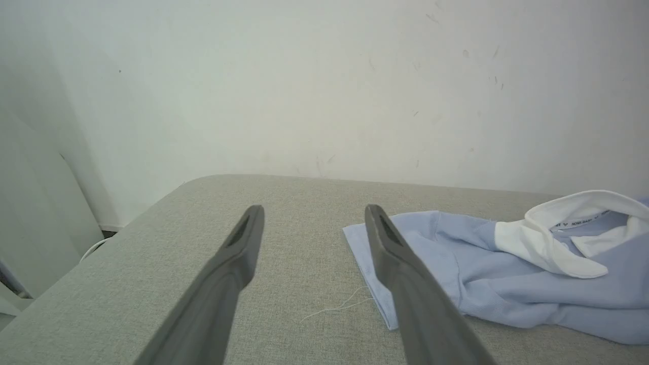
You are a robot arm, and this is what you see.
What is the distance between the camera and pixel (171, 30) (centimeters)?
58.3 cm
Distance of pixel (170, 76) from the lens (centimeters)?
63.1 cm
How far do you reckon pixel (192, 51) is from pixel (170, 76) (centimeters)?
9.3 cm
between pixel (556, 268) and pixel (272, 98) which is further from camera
Pixel (272, 98)
